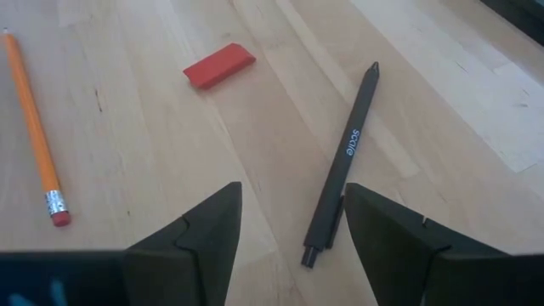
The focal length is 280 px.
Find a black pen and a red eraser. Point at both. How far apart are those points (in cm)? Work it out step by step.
Black pen: pixel (344, 161), depth: about 15.7 cm
Red eraser: pixel (219, 65), depth: about 19.7 cm
Offset across the image: about 10.3 cm
Depth offset = 19.7 - 15.7 = 4.0 cm
Total distance = sqrt(offset across the image^2 + depth offset^2) = sqrt(10.3^2 + 4.0^2) = 11.0 cm
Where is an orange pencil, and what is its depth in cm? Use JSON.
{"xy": [35, 127], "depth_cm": 17.6}
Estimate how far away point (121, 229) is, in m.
0.15
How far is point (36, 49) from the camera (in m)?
0.22
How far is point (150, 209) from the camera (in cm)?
15.3
